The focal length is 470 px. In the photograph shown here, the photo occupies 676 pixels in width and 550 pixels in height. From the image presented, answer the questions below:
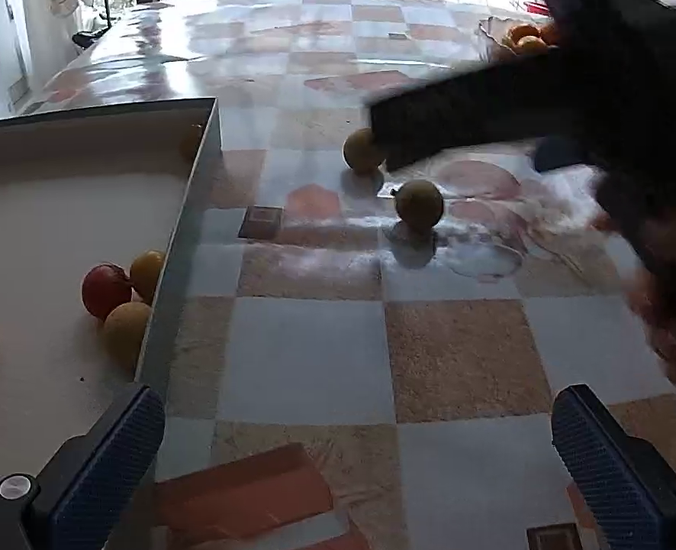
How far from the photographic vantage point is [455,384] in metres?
0.18

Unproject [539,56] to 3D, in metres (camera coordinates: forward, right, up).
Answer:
(0.123, 0.061, 0.066)

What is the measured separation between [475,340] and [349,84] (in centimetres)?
26.5

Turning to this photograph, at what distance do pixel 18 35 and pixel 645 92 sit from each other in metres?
2.16

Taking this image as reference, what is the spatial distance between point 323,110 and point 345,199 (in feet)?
0.36

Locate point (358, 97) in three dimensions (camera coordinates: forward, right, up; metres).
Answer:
(0.355, 0.015, 0.140)

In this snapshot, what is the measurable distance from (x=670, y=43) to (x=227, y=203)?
22.4 cm

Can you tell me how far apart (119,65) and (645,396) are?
0.51m

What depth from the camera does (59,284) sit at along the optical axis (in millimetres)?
206

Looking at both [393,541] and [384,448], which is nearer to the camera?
[393,541]

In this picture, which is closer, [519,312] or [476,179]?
[519,312]

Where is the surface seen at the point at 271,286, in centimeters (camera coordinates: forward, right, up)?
(21.4, -3.0, -0.6)

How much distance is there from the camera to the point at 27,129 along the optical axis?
0.27m

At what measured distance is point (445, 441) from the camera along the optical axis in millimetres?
162

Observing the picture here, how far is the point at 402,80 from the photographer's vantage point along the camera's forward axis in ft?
1.26

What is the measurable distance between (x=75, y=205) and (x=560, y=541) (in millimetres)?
293

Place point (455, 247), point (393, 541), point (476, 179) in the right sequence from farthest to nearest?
1. point (476, 179)
2. point (455, 247)
3. point (393, 541)

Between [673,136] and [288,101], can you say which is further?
[288,101]

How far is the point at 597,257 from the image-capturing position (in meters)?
0.23

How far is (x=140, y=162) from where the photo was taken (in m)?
0.28

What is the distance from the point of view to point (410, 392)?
0.581 feet

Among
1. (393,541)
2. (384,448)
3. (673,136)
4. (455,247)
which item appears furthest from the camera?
(455,247)

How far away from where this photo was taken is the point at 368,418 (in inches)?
6.64
